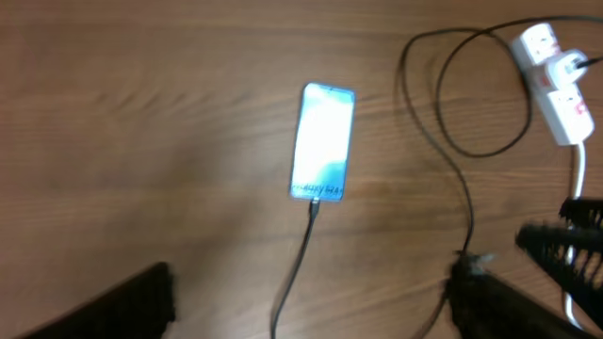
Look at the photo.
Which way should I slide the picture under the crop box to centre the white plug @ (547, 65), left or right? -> left
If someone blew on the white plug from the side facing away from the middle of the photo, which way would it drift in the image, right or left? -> left
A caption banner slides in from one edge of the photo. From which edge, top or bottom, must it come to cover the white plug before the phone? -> top
